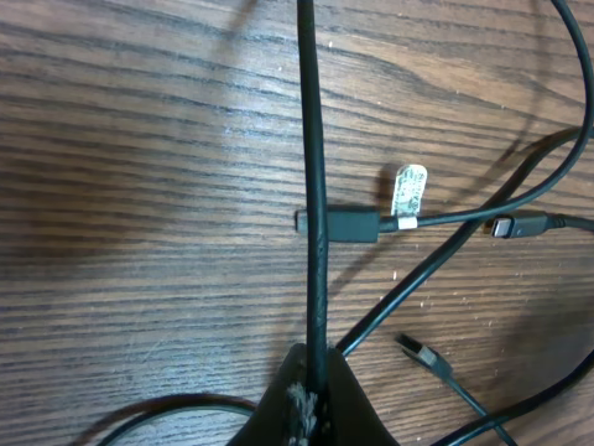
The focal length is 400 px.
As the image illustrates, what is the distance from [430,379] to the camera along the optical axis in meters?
0.173

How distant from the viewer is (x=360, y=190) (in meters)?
0.146

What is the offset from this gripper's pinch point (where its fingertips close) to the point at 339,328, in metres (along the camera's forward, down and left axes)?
(0.058, 0.006, -0.011)

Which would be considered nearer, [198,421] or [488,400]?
[198,421]

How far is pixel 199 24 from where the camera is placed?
12.0 centimetres

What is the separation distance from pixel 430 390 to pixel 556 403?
88 mm

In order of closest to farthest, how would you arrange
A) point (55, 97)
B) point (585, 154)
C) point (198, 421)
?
point (55, 97), point (198, 421), point (585, 154)

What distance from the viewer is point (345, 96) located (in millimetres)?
137

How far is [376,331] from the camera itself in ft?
0.521

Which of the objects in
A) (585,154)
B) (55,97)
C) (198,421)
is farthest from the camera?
(585,154)

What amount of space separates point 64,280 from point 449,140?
14.0cm

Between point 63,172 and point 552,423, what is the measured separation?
0.832 feet

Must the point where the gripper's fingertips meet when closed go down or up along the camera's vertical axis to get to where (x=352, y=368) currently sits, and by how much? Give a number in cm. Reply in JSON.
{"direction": "down", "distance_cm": 2.4}

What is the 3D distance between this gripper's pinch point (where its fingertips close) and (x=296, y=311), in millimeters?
51

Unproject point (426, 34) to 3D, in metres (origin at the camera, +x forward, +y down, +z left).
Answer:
(0.144, -0.069, -0.047)

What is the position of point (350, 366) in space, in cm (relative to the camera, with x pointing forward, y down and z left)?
(15.8, 5.6, -2.1)

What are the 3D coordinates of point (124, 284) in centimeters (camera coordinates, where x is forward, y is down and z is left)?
(12.5, 1.9, 5.2)

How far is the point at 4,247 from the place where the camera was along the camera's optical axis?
11.4cm

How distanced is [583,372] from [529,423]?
0.132ft

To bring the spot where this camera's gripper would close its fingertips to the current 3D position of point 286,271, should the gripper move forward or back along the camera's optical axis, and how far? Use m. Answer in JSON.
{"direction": "forward", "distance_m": 0.047}

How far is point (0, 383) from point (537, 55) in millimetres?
223

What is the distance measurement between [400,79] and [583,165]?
10.8cm

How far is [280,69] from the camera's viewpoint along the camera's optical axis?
0.129 metres

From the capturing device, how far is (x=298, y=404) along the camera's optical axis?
0.066 metres

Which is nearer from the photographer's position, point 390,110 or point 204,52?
point 204,52

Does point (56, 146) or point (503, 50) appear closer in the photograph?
point (56, 146)

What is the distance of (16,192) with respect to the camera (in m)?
0.113
